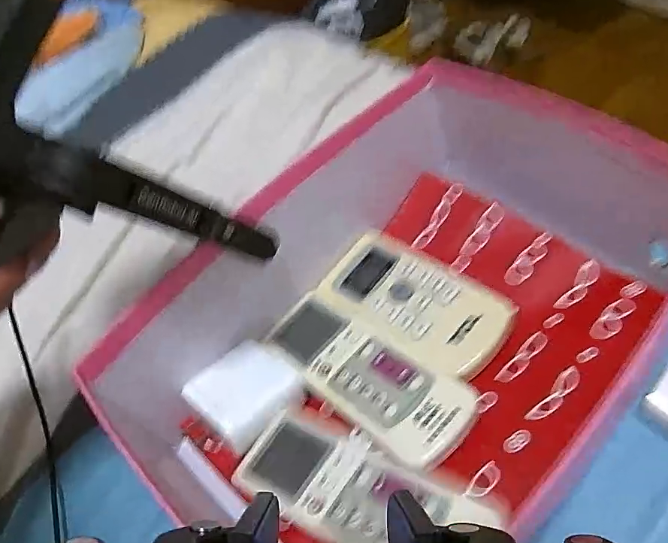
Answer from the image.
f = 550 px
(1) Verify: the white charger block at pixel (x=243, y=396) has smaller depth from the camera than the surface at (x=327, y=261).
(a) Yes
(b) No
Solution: a
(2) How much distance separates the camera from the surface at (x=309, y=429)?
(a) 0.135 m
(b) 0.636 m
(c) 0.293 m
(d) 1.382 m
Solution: c
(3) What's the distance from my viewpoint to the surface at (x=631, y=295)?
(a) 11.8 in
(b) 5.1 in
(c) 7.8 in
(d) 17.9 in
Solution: a
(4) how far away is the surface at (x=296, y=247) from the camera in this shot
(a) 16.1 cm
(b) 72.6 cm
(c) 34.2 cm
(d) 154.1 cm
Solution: c
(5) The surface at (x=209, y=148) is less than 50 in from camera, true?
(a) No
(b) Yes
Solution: b
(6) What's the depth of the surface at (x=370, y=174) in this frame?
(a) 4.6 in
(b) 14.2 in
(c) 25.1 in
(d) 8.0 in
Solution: b
